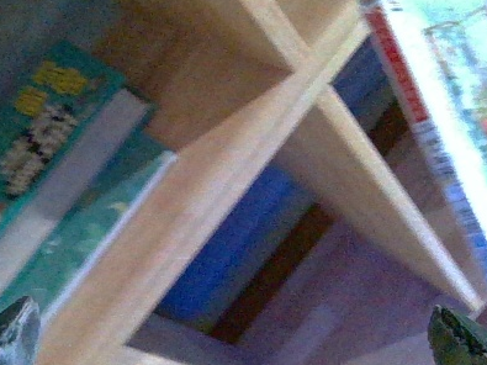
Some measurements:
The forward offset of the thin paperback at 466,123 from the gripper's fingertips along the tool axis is 5 in.
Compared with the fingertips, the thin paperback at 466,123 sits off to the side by 4 in to the right.
